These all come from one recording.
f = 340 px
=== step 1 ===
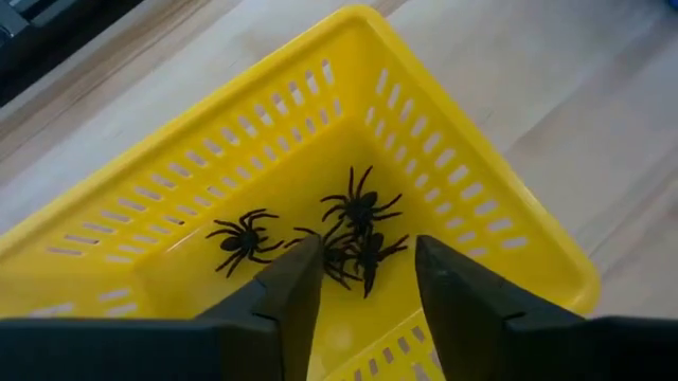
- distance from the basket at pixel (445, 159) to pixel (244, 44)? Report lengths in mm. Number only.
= 121
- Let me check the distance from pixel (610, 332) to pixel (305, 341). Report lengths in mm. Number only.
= 58
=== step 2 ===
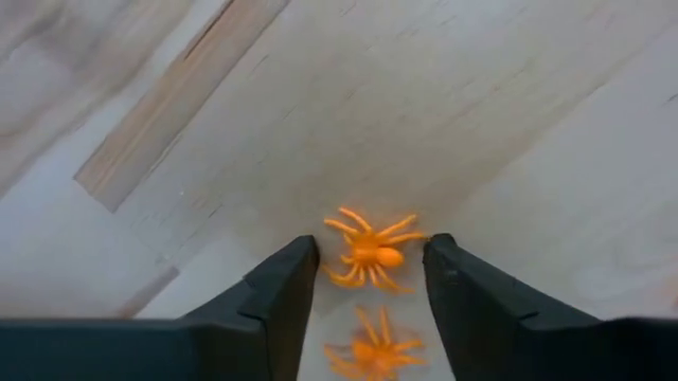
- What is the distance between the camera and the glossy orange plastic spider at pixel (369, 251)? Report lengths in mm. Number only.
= 99
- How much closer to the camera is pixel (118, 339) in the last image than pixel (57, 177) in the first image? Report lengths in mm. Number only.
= 133
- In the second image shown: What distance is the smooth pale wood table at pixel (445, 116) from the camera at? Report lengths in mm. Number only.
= 89
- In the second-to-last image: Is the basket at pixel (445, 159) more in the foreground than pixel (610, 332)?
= Nope
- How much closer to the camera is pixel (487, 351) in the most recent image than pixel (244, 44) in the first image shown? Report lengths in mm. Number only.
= 106
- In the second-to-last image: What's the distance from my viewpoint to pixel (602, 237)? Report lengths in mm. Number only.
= 147
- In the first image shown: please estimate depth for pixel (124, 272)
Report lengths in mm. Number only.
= 146
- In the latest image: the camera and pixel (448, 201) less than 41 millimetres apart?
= Nope
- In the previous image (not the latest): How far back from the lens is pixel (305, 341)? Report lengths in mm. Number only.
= 79
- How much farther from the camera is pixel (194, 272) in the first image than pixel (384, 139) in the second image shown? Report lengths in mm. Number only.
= 60
